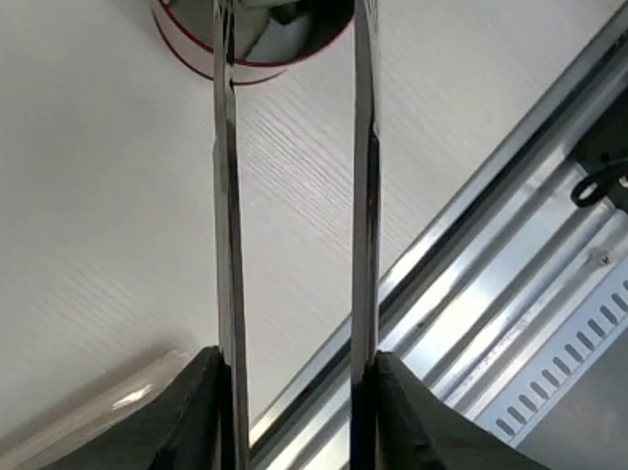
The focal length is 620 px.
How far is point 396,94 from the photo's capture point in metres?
0.353

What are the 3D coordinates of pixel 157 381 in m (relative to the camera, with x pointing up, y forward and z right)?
(-0.082, 0.342, -0.088)

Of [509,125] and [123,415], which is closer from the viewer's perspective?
[123,415]

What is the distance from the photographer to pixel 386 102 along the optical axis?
35.2cm

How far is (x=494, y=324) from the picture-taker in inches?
15.36

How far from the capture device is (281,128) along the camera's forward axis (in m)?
0.343

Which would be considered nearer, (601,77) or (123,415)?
(123,415)

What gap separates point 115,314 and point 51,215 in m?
0.063

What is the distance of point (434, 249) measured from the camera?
377mm

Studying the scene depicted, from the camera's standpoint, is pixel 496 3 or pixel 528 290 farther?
pixel 528 290

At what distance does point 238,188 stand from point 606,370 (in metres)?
0.278

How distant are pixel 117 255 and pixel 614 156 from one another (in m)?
0.297

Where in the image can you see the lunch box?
(184, 27)

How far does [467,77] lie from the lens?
0.360 metres

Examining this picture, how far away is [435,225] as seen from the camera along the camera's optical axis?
1.223 feet

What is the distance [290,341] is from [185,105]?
0.145m

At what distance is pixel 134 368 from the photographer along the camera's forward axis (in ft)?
1.138

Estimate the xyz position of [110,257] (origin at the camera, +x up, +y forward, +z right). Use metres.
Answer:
(-0.012, 0.335, -0.110)
